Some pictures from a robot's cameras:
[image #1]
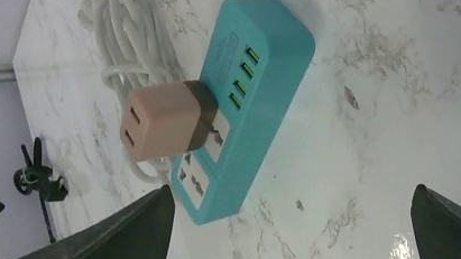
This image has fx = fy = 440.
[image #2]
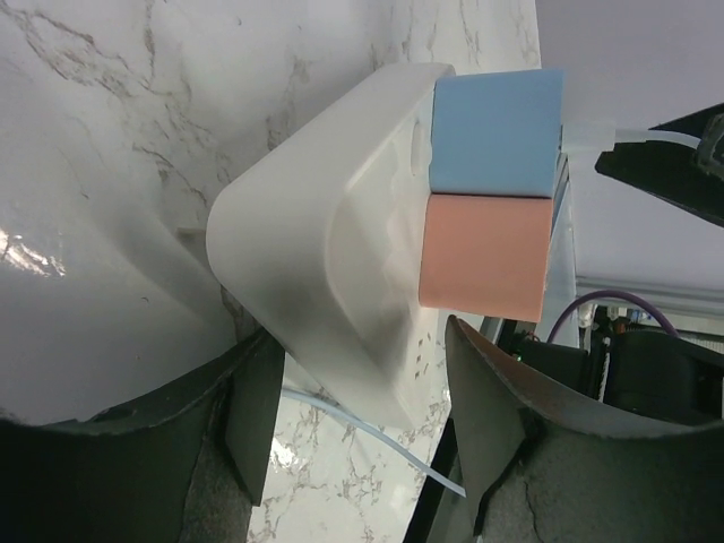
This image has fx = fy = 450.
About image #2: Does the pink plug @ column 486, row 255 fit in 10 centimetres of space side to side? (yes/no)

Yes

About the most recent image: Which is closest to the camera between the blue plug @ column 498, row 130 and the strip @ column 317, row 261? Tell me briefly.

The strip is closer.

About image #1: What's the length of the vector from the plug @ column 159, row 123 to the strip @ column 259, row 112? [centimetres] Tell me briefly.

About 5.4 centimetres apart.

